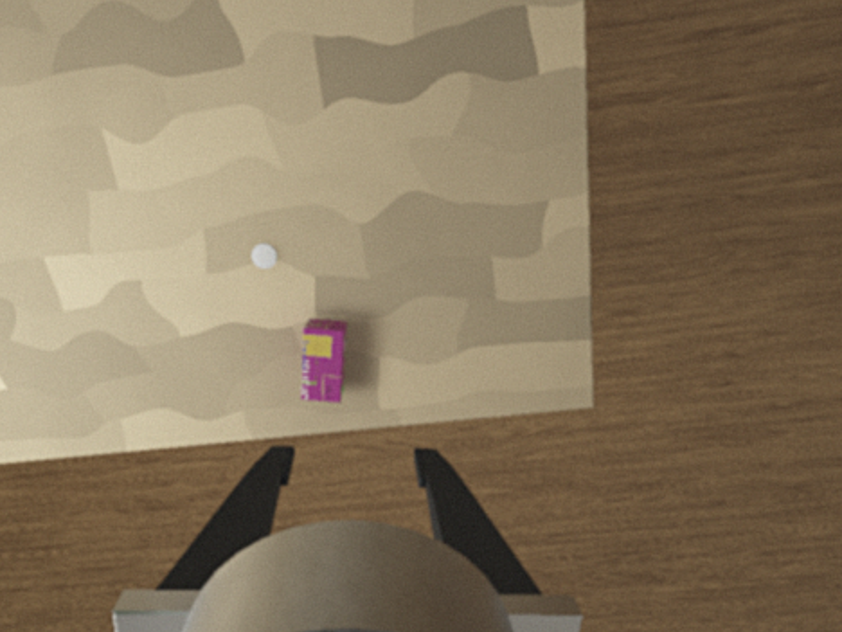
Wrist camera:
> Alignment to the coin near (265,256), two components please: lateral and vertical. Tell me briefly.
You'd go 7.8 cm left and 1.4 cm up.
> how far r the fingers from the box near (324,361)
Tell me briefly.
I estimate 26.7 cm.
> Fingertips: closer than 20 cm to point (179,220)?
No
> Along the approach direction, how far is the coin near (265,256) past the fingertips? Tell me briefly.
Approximately 28.5 cm.
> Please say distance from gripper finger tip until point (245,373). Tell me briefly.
The fingertips are 32.1 cm from point (245,373).
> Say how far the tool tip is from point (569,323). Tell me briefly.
About 32.6 cm.
